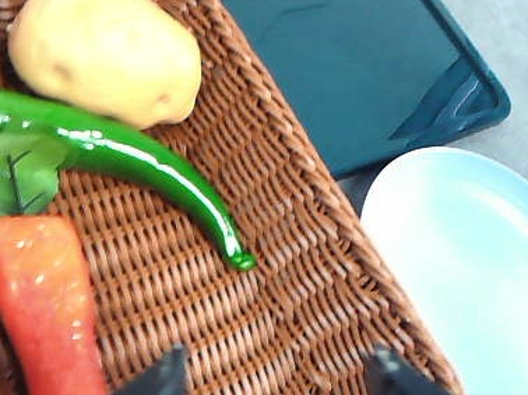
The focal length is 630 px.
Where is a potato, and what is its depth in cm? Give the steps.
Location: (104, 52)
Opposite edges: (15, 16), (200, 81)
Apparent size = √((200 - 15)² + (81 - 16)²) = 196 px
Physical size ≈ 8.9 cm
Distance = focal length · physical size / apparent size = 630 · 8.9 / 196 = 28.6 cm
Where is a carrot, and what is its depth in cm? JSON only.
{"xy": [42, 317], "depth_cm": 24.3}
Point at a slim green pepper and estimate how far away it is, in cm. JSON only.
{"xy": [102, 154], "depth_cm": 29.7}
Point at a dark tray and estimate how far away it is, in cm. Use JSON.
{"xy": [359, 59], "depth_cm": 47.1}
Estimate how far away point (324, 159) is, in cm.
40.2
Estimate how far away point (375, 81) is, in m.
0.47
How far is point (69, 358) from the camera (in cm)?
24.9
